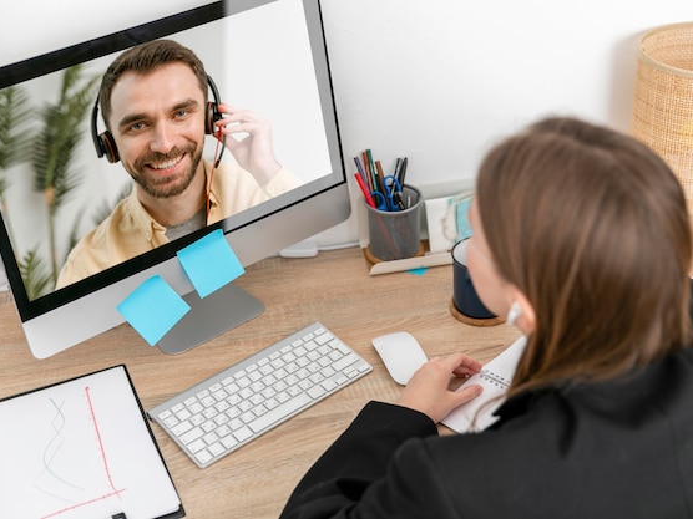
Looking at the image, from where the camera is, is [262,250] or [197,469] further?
[262,250]

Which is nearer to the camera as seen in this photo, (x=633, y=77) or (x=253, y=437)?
(x=253, y=437)

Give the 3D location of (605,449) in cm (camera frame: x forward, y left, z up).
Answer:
(84, -23, -17)

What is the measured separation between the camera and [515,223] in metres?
0.83

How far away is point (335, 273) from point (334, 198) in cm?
14

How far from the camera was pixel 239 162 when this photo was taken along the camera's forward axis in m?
1.34

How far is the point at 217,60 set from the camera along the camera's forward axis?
1281 mm

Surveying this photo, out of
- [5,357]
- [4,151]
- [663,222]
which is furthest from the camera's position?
[5,357]

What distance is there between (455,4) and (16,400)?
861mm

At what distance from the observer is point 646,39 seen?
1.49m

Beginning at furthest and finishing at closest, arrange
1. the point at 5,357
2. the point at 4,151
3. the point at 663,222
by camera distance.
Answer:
1. the point at 5,357
2. the point at 4,151
3. the point at 663,222

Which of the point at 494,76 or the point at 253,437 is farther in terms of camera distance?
the point at 494,76

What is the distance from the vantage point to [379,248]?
4.97ft

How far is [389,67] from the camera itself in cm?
147

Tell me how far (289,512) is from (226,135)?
0.54 metres

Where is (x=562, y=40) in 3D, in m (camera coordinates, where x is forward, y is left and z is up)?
(1.50, -0.34, 0.35)

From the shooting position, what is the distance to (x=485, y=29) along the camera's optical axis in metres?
1.47

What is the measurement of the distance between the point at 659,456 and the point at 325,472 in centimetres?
39

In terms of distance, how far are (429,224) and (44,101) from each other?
25.2 inches

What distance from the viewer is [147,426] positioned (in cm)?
122

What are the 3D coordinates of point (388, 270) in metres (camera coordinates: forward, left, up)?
(1.50, -0.07, -0.02)

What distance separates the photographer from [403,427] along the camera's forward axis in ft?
3.72

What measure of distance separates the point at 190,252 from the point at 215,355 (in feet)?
0.50
